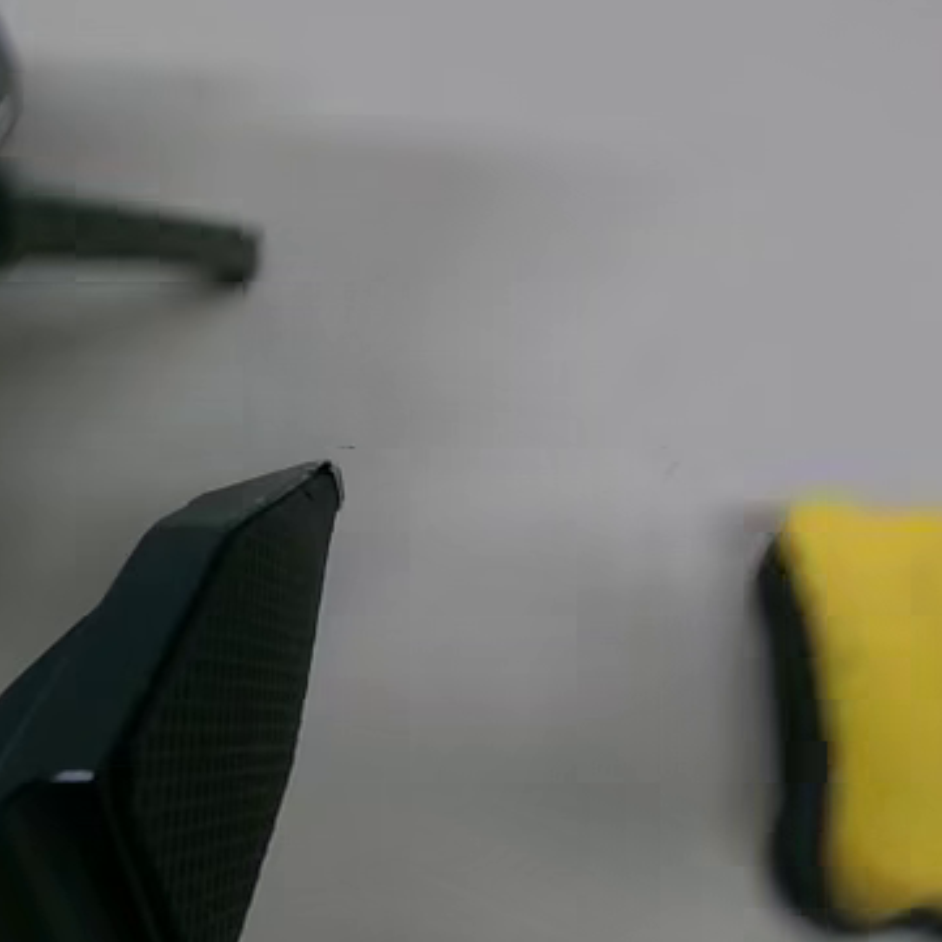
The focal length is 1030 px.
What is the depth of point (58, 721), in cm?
6.1
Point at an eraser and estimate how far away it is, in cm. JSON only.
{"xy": [901, 718], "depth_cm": 16.6}
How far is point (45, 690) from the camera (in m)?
0.063
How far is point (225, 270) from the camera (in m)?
0.227
